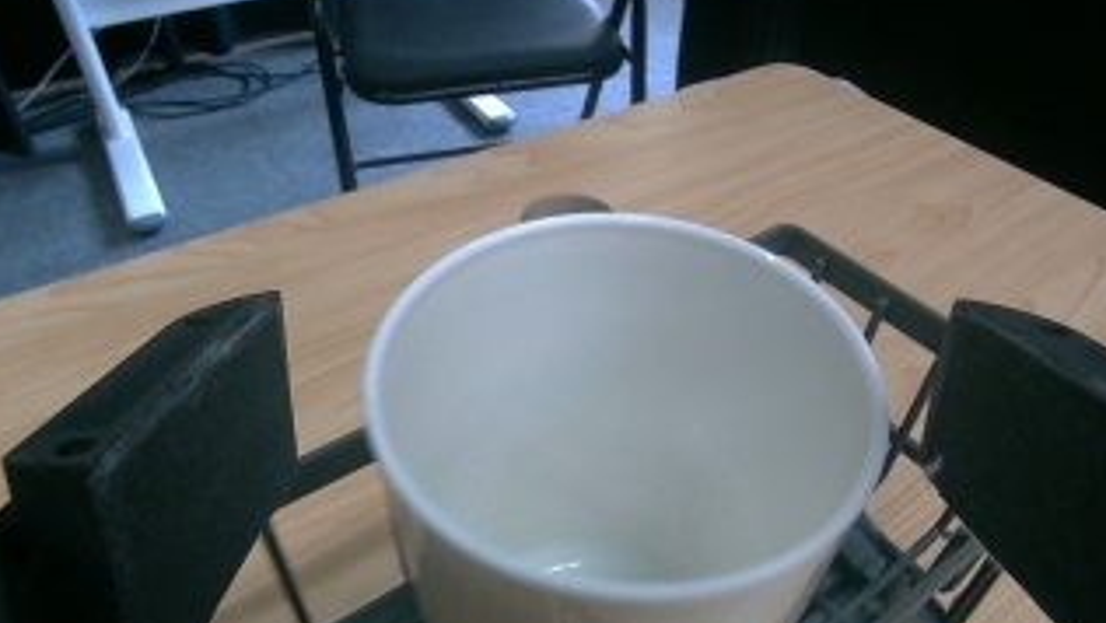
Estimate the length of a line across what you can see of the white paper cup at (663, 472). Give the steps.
Real size: about 5.7 cm
Endpoints: (383, 472), (880, 472)
Apparent size = 880 - 383 = 497 px
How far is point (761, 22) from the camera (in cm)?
131.0
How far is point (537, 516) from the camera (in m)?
0.155
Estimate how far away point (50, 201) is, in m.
1.504
